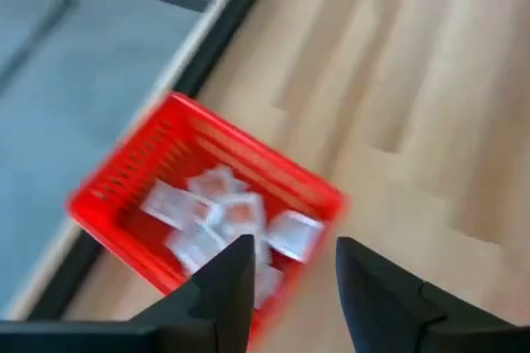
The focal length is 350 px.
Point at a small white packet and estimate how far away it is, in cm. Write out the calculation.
Location: (294, 229)
Endpoints: (282, 253), (302, 214)
Size in the image = √((302 - 282)² + (253 - 214)²) = 44 px
Physical size ≈ 3.2 cm
Depth = focal length × physical size / size in the image = 350 × 3.2 / 44 = 25.5 cm
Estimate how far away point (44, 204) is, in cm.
108.6
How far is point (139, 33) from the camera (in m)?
1.319
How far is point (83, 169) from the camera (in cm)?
112.2
